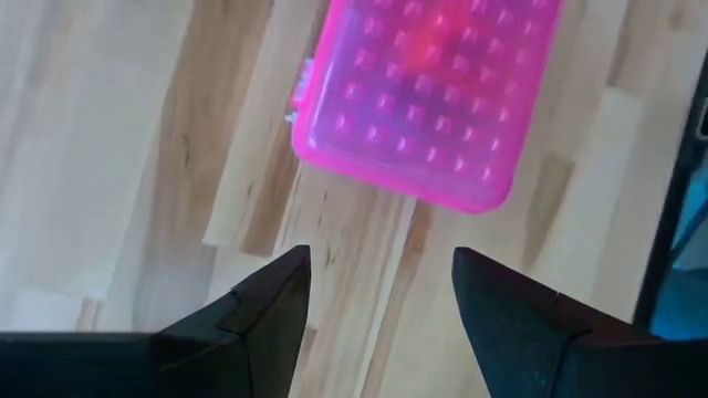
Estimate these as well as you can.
(1) which is nearer, pixel (21, 228) or pixel (355, 66)
Solution: pixel (355, 66)
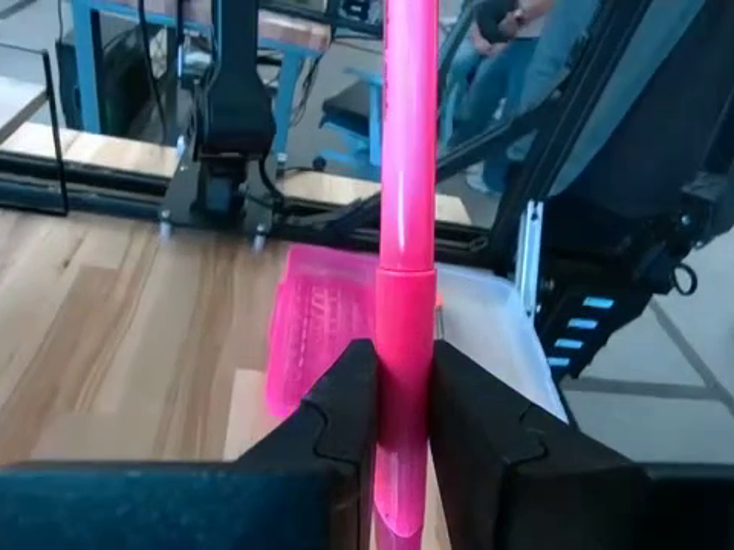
(2) which is nearer, pixel (598, 301) or pixel (306, 229)
Solution: pixel (306, 229)
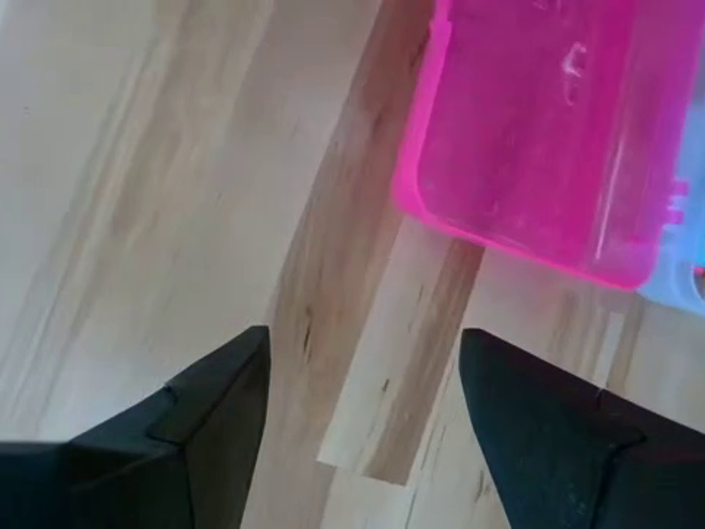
(3) which is nearer, pixel (560, 362) or pixel (207, 441)
Solution: pixel (207, 441)
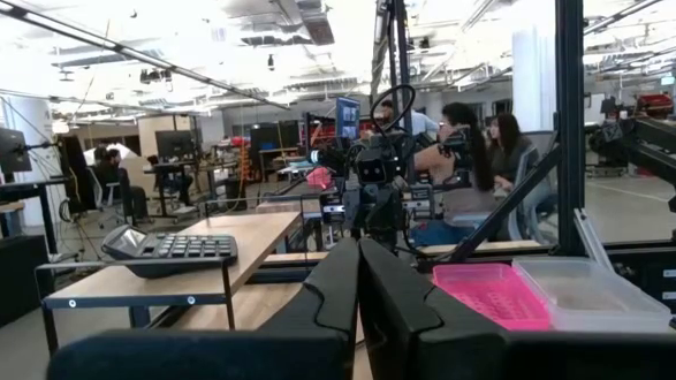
(4) which is nearer, pixel (314, 318) or pixel (259, 25)
Solution: pixel (314, 318)
